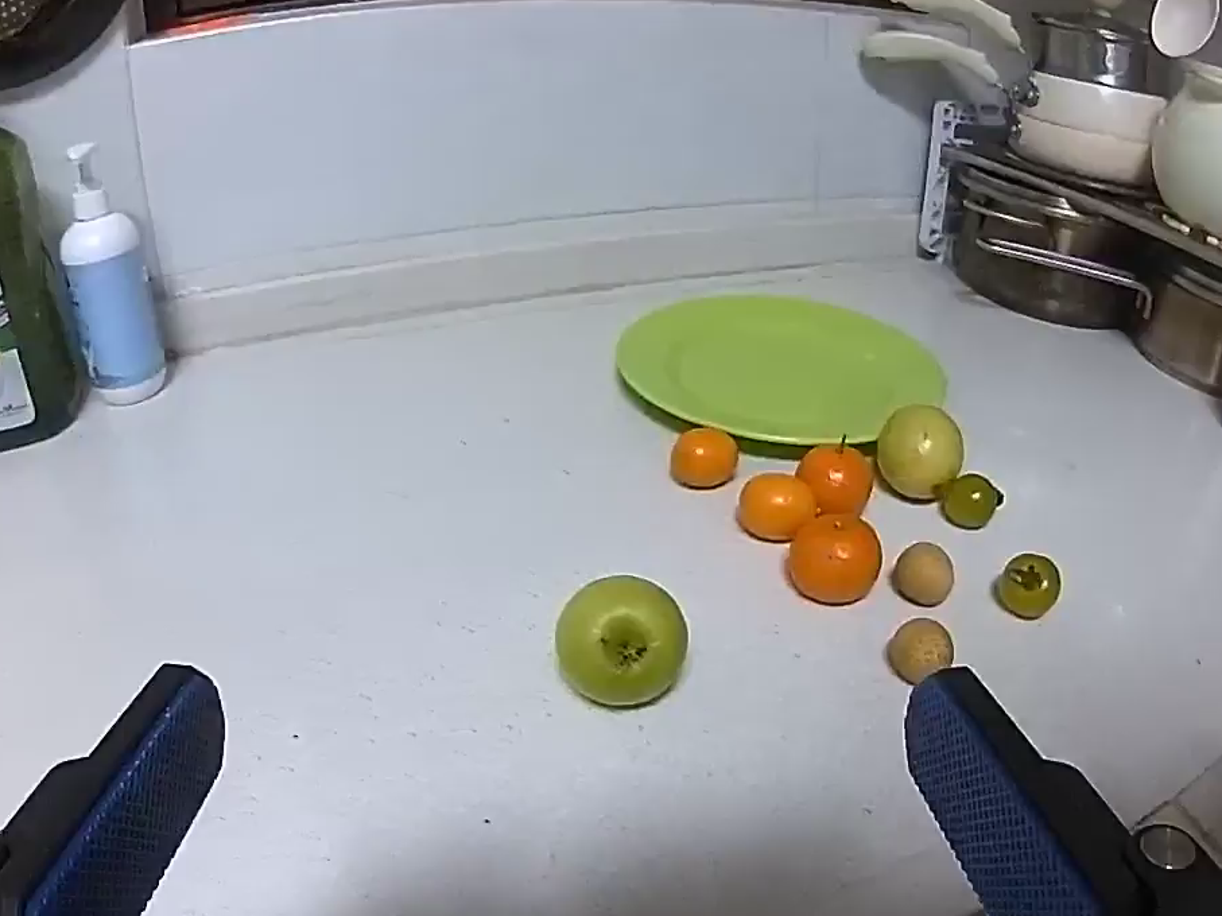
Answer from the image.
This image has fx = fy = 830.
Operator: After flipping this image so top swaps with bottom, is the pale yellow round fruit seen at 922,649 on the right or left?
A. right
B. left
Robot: A
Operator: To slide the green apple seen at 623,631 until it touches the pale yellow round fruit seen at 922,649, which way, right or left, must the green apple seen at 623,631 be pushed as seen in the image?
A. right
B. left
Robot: A
